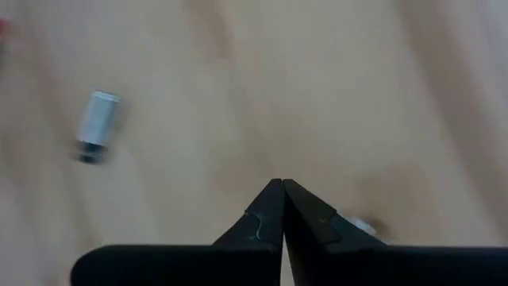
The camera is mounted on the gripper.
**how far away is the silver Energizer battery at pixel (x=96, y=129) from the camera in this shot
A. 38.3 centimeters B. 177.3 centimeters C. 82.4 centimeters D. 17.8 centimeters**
D.

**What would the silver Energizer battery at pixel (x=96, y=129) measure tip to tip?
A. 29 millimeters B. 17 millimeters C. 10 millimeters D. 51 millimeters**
D.

